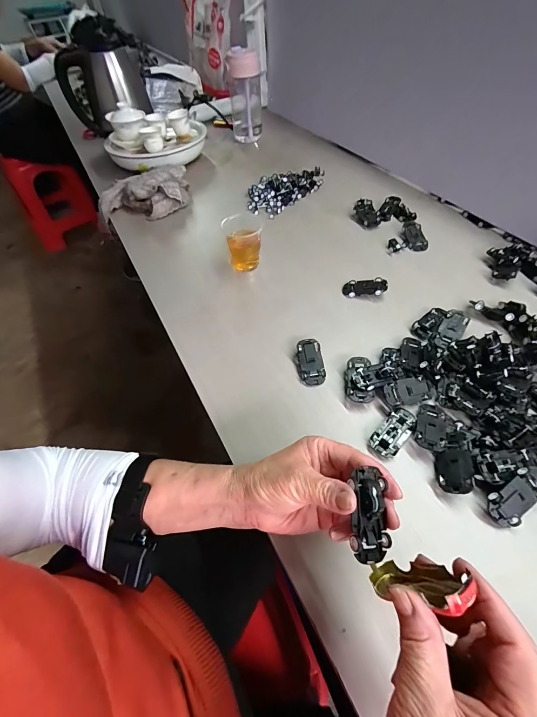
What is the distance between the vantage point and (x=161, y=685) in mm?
232

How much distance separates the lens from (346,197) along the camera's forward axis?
0.687 meters

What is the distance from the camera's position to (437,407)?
381 millimetres

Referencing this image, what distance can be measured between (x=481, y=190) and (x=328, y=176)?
4.142ft

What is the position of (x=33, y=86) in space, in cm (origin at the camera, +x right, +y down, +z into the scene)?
(-87.9, -101.5, 120.4)

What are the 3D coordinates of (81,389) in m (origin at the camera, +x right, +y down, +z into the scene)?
(-0.782, 0.130, 1.332)

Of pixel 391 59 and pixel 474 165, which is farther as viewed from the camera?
pixel 474 165

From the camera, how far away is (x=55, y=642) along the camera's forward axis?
0.172 metres

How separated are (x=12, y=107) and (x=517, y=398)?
1989 mm

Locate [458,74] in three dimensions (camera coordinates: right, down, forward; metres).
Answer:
(0.739, -1.105, 1.283)

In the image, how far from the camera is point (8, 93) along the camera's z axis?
1.267 metres

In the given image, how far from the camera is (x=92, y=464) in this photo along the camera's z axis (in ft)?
1.023

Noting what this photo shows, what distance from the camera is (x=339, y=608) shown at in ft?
0.910

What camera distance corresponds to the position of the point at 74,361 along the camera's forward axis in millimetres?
1456

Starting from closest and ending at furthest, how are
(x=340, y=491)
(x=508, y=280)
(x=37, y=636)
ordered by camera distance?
(x=37, y=636) → (x=340, y=491) → (x=508, y=280)

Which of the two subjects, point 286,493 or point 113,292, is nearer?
point 286,493

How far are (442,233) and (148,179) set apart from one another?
1.908 ft

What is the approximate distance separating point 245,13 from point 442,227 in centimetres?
90.9

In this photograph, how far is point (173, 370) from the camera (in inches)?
55.06

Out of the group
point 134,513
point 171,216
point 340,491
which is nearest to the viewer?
point 340,491

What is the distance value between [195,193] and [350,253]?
41.3 cm

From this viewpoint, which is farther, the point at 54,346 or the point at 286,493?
the point at 54,346

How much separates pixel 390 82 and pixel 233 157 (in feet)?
2.918
